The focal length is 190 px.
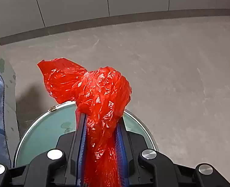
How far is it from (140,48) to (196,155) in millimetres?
639

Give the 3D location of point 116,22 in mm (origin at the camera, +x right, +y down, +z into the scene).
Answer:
(12, -459, 1172)

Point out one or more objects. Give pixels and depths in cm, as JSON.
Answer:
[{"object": "crumpled red plastic bag", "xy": [98, 98], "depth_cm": 11.2}]

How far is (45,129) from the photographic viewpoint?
303 mm

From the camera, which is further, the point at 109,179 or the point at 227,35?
the point at 227,35

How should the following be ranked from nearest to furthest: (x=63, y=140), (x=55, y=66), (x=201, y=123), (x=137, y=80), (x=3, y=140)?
1. (x=63, y=140)
2. (x=55, y=66)
3. (x=3, y=140)
4. (x=201, y=123)
5. (x=137, y=80)

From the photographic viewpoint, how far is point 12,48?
44.42 inches

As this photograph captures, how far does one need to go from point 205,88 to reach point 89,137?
0.845m

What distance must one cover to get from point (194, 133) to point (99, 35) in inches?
31.14

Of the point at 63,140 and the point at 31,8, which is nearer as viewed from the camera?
the point at 63,140

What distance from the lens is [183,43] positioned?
3.395 feet

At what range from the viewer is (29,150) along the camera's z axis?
0.910ft

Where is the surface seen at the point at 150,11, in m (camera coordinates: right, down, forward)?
(0.236, -0.526, 1.127)

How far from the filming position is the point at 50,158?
0.072m

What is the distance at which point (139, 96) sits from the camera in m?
0.825

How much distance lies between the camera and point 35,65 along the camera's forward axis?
997 millimetres

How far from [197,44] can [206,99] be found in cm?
40.0

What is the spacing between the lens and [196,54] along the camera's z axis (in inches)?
38.23
